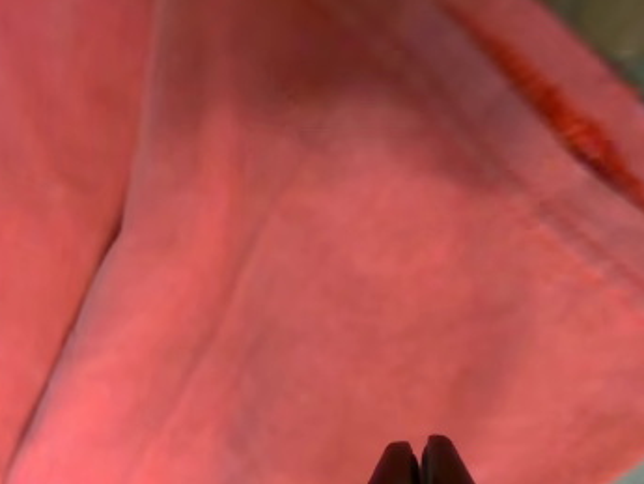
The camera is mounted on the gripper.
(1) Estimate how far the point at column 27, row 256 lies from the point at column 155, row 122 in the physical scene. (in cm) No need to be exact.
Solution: 7 cm.
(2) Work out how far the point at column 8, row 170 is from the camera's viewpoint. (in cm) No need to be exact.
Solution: 19 cm.
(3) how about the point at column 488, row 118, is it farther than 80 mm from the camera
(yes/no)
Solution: Yes.
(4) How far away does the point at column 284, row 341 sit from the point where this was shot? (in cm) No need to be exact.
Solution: 18 cm.
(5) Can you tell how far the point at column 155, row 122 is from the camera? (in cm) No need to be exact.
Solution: 17 cm.
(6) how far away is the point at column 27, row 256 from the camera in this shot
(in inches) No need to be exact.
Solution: 8 in.
